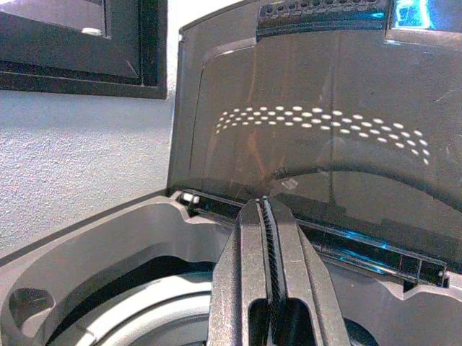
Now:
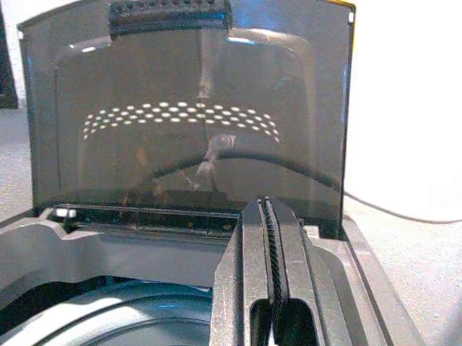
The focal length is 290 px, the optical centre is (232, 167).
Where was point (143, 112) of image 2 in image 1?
[275, 114]
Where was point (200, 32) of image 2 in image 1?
[351, 33]
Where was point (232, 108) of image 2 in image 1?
[374, 120]
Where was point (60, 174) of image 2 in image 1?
[192, 163]
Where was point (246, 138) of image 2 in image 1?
[385, 154]
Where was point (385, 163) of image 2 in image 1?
out of view
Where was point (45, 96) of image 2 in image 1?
[190, 91]
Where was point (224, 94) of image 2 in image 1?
[367, 103]
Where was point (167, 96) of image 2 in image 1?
[302, 100]
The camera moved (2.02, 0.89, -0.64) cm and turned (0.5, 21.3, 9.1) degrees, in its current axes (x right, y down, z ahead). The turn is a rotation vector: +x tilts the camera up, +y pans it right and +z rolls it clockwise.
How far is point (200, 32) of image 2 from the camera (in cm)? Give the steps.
Same point in image 1: (351, 33)
Lens distortion: small
Without the rotation = (351, 33) rotated by (-0.5, -21.3, -9.1) degrees = (217, 37)
Shift in x = 217 − 200 = 17 px
Pixels from centre = 217 − 232 = -15 px
Depth = (focal length × move right − pixels from centre × move ahead) / shift = (290 × 2.02 − (-15) × (-0.64)) / 17 = (585.8 − 9.6) / 17 = 576.2 / 17 = 33.9 cm
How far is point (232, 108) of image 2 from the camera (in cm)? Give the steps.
Same point in image 1: (374, 120)
Lens distortion: small
Without the rotation = (374, 120) rotated by (-0.5, -21.3, -9.1) degrees = (249, 115)
Shift in x = 249 − 232 = 17 px
Pixels from centre = 249 − 232 = 17 px
Depth = (focal length × move right − pixels from centre × move ahead) / shift = (290 × 2.02 − 17 × (-0.64)) / 17 = (585.8 − (-10.88)) / 17 = 596.68 / 17 = 35.1 cm
